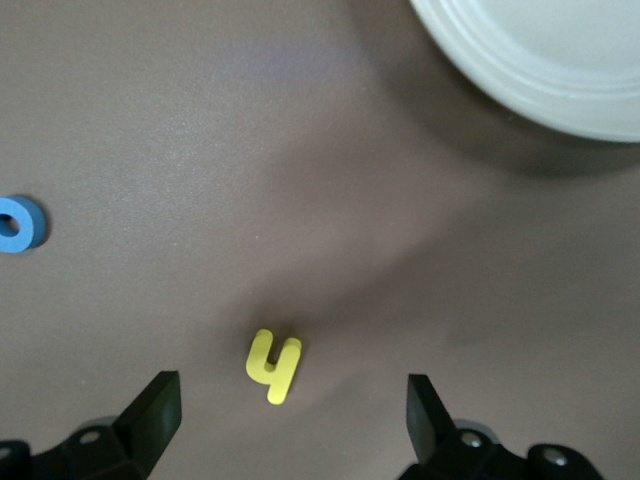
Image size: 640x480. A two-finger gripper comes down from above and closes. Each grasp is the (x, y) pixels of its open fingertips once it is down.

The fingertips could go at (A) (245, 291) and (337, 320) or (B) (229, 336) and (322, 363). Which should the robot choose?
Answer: B

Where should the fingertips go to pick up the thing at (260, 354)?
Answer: [[226, 349], [315, 378]]

